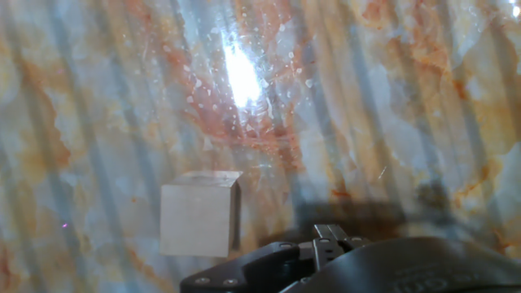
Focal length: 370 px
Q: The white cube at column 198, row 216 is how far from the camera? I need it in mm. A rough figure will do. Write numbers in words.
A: three hundred three millimetres
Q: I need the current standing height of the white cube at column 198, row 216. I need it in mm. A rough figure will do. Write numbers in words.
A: sixty-one millimetres
